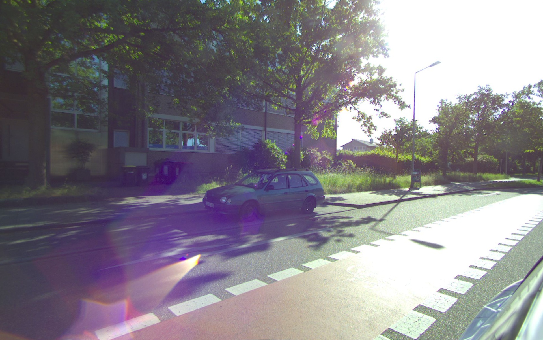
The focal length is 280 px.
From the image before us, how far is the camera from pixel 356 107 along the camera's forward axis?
727 inches

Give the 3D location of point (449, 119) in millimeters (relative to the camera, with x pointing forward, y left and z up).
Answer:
(31333, -20227, 5033)

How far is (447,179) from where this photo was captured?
83.5 ft

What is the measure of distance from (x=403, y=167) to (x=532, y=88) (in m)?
17.2

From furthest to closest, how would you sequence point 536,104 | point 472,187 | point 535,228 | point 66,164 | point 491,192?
point 536,104 > point 472,187 > point 491,192 > point 66,164 > point 535,228

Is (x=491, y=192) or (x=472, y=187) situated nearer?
(x=491, y=192)

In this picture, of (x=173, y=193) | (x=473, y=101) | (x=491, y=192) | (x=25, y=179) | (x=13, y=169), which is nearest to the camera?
(x=25, y=179)

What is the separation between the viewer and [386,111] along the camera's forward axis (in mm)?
16171

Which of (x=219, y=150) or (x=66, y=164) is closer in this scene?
(x=66, y=164)

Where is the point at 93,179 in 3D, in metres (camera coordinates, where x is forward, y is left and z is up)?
(14.28, 8.85, -0.63)

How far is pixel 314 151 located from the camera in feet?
82.6

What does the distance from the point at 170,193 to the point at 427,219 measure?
31.0 feet

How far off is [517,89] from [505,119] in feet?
18.6

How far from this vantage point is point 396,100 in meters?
17.1

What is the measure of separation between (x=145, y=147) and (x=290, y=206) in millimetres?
13550

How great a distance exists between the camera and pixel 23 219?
6.67 m

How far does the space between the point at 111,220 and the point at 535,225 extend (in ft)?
37.1

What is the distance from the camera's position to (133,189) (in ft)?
41.2

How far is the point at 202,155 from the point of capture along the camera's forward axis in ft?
70.2

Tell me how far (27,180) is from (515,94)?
4329 centimetres

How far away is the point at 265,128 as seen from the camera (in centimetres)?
2535

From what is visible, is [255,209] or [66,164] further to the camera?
[66,164]

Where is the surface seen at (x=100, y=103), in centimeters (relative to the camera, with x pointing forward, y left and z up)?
(1694, 1008, 367)
